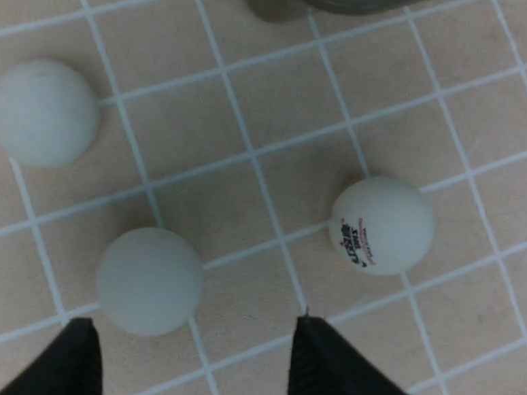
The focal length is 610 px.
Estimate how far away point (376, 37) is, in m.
0.285
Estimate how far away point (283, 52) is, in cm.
27.5
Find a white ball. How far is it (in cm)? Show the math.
Location: (150, 272)
Edges: (149, 228), (149, 336)
Apparent size = 336 - 228 = 108 px
True size ≈ 3.8 cm
Distance from the camera = focal length · true size / apparent size = 610 · 3.8 / 108 = 21.5 cm
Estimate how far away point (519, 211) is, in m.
0.287
